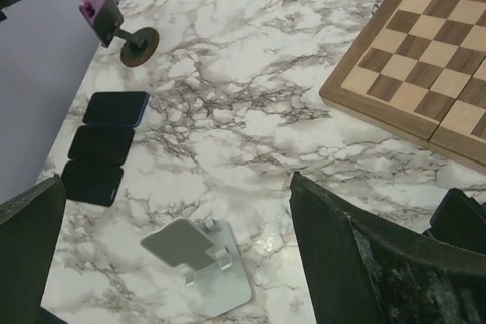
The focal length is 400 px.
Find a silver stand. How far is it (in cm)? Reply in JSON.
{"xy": [195, 258], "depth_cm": 45.8}
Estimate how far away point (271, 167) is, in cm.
52.5
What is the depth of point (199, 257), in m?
0.46
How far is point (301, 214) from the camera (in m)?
0.13
